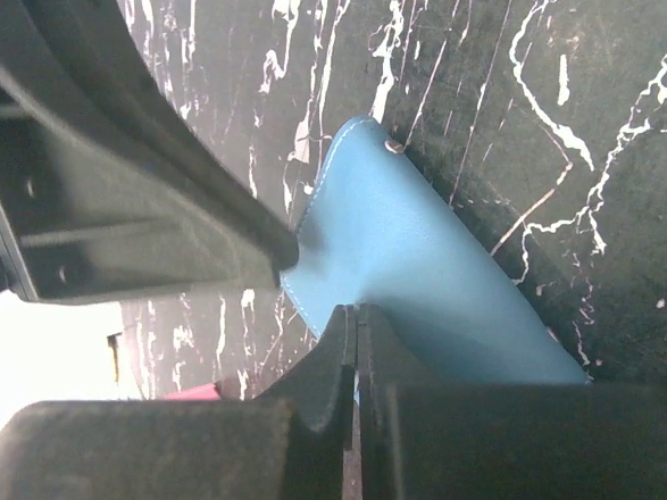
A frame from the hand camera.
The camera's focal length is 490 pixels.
### Estimate the real-world distance between point x=448, y=91 and point x=301, y=382. Give it in inches. Return JSON.
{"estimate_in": 3.8}

### Estimate the real-world distance between point x=18, y=0 and point x=345, y=201. Give it in inches. Return JSON.
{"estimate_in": 4.3}

### Estimate the real-world distance between point x=642, y=359 and point x=577, y=332. Give it in inches. Return JSON.
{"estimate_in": 0.6}

### Need depth of point x=18, y=0 from the camera. Give it in inches. Return JSON.
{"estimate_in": 5.7}

### Does the camera see point x=0, y=330 from a shorter distance than point x=642, y=359? Return JSON.
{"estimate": false}

### Quick one: depth of point x=301, y=382 (inches)? Return JSON.
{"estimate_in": 3.4}

### How much distance separates the camera from point x=448, y=91 (inches)? Return JSON.
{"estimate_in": 5.6}

### Tell me which of point x=577, y=332 and point x=345, y=201 sits nearer to the lens. Return JSON.
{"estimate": "point x=577, y=332"}

